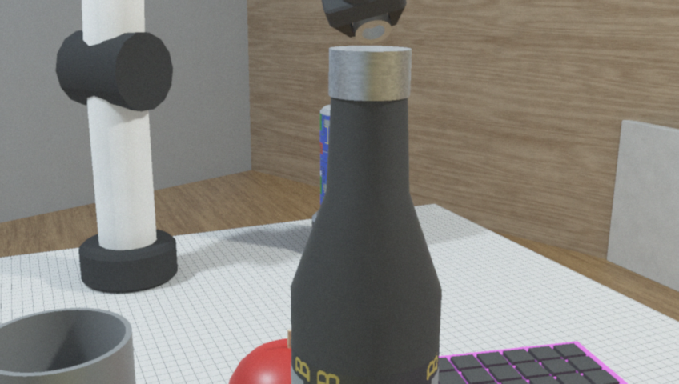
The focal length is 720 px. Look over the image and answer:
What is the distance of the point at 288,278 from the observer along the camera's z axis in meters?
0.658

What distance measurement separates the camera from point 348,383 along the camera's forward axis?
10.38 inches

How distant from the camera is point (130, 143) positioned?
0.608 m

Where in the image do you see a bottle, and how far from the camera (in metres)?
[367,240], 0.258 metres

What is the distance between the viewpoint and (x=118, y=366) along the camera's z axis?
34.4 centimetres

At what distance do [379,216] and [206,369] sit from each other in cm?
28.4

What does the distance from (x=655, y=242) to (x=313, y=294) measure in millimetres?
2720

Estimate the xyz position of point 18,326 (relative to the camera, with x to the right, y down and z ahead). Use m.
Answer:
(-0.168, 0.071, 0.375)

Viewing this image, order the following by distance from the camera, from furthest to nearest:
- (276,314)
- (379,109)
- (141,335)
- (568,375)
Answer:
(276,314) → (141,335) → (568,375) → (379,109)

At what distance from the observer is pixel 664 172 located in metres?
2.631

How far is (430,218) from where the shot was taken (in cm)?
84.5

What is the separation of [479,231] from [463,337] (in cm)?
26.6

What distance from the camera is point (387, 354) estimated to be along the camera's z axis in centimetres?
26.1

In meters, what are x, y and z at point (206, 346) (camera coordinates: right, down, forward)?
(-0.099, 0.114, 0.530)

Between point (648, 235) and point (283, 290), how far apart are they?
242.9 centimetres

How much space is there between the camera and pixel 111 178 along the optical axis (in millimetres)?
610

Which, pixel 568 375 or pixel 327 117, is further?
pixel 327 117

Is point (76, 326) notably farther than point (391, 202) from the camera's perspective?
Yes
